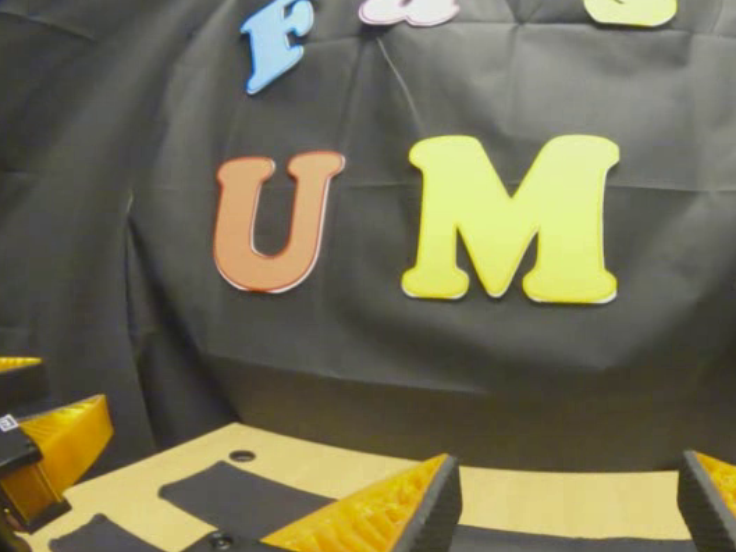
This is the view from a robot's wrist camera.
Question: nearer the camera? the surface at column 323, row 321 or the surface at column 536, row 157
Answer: the surface at column 536, row 157

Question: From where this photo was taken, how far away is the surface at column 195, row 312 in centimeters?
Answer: 94.2 cm

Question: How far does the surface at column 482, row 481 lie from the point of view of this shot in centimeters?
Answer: 68.9 cm

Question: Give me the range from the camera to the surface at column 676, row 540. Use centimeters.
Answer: 38.8 cm

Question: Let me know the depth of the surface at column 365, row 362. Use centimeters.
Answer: 79.3 cm

